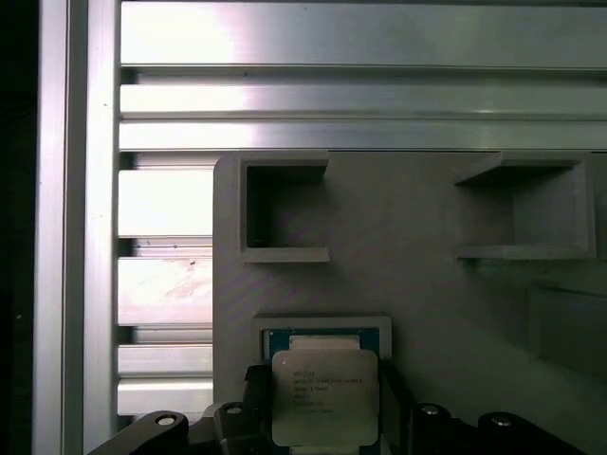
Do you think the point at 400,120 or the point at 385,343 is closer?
the point at 385,343

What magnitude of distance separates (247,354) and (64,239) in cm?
9.8

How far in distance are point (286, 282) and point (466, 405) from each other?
0.318 ft

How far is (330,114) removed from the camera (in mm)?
176

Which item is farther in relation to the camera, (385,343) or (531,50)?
(531,50)

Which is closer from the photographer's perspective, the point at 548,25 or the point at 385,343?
the point at 385,343

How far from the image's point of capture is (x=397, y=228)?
0.552 feet

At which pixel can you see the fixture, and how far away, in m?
[407,245], 0.168 m

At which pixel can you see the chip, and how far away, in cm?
(324, 392), 14.7 cm

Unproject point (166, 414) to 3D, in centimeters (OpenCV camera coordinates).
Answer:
(-3.9, 5.3, 10.8)

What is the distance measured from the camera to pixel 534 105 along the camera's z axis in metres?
0.18

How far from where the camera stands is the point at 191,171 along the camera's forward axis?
17.3cm

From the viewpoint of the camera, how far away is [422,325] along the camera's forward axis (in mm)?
167

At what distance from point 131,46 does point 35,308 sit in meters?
0.13

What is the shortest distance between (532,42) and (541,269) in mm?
109

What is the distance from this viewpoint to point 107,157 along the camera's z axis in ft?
0.57

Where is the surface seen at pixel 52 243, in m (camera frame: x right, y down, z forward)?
(-0.113, 0.005, 0.169)

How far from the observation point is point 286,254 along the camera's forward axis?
0.420ft

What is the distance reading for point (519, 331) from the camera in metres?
0.17
